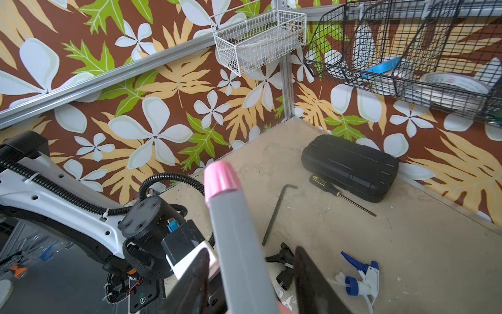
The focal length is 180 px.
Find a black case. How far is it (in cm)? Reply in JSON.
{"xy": [356, 167], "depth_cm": 49.6}
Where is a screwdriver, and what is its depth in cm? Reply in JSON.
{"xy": [318, 181], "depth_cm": 55.0}
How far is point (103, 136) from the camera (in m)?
0.568
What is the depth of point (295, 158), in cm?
67.4
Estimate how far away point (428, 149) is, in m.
0.457
